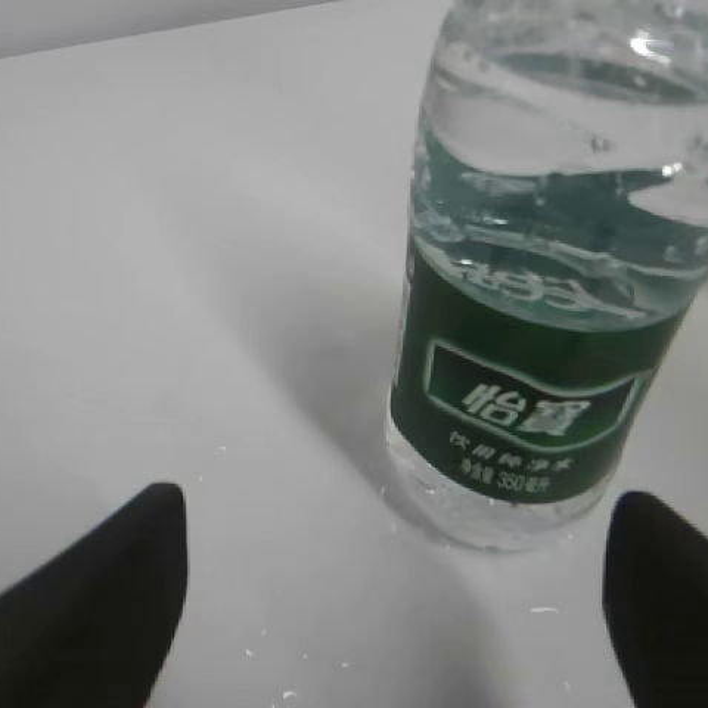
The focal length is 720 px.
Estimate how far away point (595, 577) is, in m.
0.165
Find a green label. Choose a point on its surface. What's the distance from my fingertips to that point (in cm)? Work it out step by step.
Where the fingertips would meet: pixel (408, 529), depth ≈ 12.0 cm
Green label: pixel (519, 406), depth ≈ 12.8 cm
Forward = object depth − fingertip depth = 12.8 − 12.0 = 0.8 cm
Right of the fingertips ≈ 2.0 cm
Down from the fingertips ≈ -2.0 cm
Distance = √(forward² + right² + down²) = √(0.8² + 2.0² + (-2.0)²) = 2.9 cm
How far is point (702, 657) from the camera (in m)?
0.088
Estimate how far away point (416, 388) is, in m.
0.143
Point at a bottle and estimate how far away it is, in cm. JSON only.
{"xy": [514, 354], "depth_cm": 12.1}
